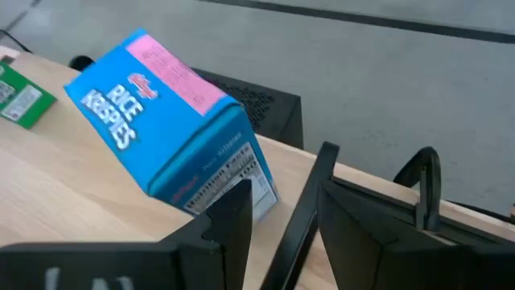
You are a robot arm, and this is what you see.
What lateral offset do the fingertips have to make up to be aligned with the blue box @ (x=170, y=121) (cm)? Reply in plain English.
The off-center distance of the blue box @ (x=170, y=121) from the gripper centerline is 4.3 cm to the left.

